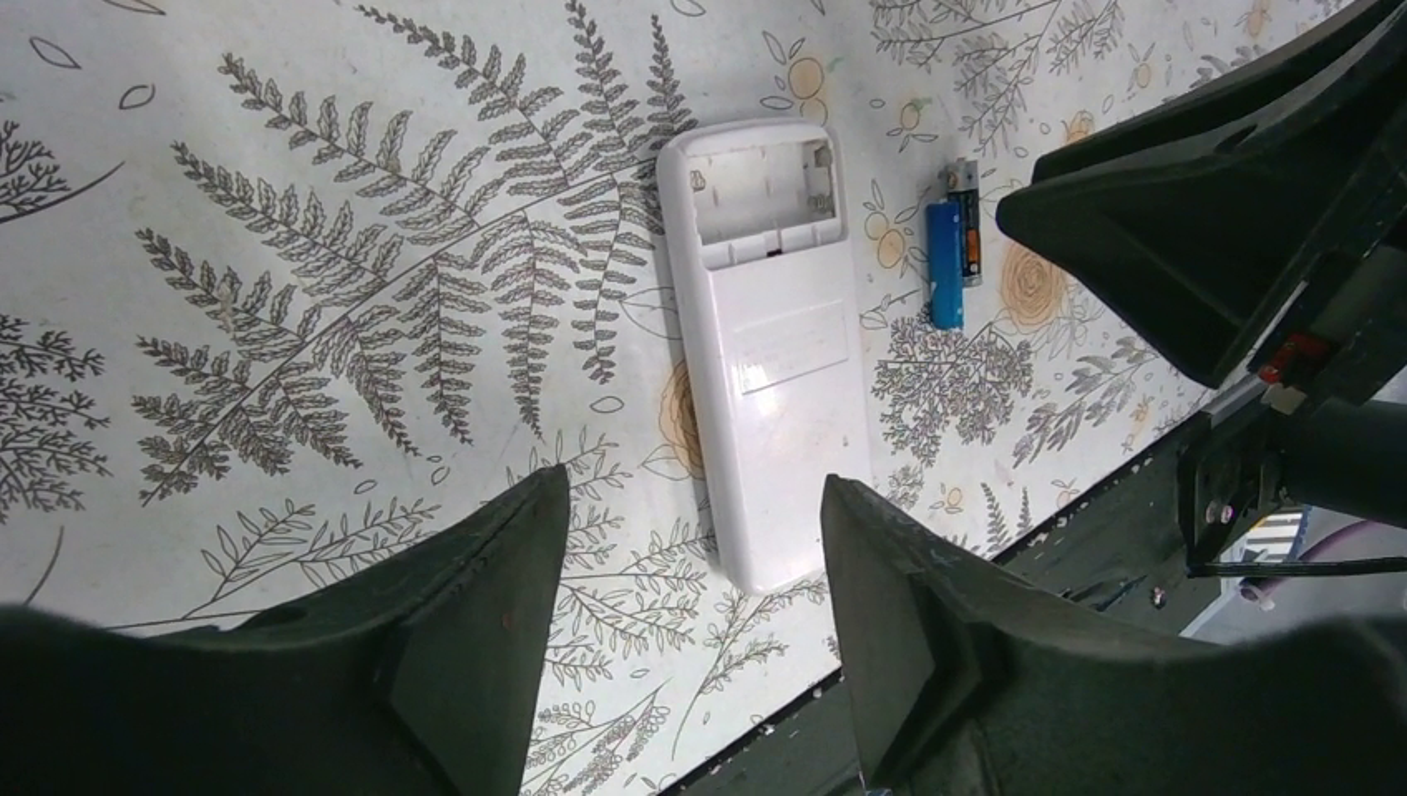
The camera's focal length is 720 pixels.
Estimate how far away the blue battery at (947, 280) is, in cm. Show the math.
Physical size ~ 4.2 cm
Edges: (943, 203), (950, 329)
Apparent size = sqrt((950 - 943)**2 + (329 - 203)**2) = 126 px
Distance from the camera = focal length * physical size / apparent size = 720 * 4.2 / 126 = 24.0 cm
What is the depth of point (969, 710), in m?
0.07
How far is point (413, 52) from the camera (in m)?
0.15
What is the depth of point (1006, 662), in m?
0.06
